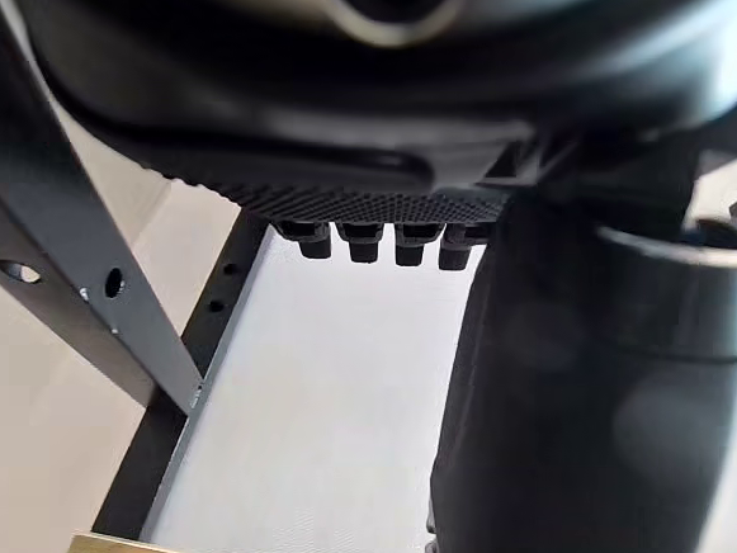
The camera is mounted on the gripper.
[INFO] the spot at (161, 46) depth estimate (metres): 0.046
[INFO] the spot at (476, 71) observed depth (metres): 0.045
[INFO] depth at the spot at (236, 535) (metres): 0.198
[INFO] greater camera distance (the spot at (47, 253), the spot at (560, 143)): spot at (47, 253)
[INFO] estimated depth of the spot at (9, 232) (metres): 0.068
